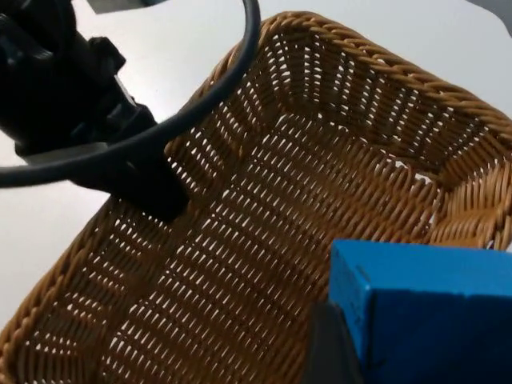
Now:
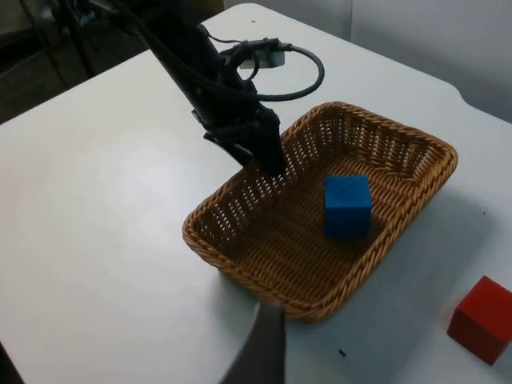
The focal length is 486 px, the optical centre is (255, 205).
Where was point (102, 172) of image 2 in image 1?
out of view
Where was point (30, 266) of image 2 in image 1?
out of view
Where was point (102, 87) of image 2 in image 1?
out of view
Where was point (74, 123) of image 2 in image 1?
out of view
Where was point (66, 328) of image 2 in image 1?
out of view
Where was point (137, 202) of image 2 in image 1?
[50, 235]
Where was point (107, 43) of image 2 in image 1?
out of view
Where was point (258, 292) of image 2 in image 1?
out of view
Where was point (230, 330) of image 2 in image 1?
out of view
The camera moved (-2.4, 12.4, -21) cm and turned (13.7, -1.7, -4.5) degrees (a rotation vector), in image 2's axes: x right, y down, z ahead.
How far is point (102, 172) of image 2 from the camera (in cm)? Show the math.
In image 1: out of view, so can't triangulate
Depth ≈ 69.6 cm
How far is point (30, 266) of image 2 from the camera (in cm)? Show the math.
In image 1: out of view, so can't triangulate
Depth ≈ 59.2 cm
